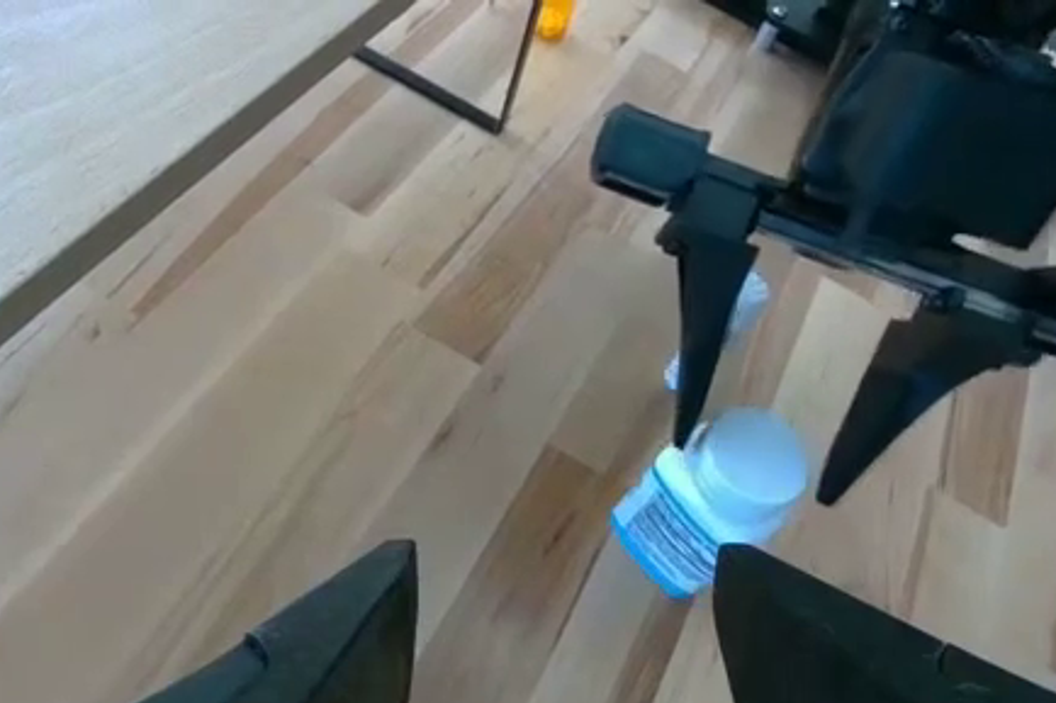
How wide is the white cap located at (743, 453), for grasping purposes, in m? Roughly 0.040 m
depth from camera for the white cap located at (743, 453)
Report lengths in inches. Roughly 11.0 in
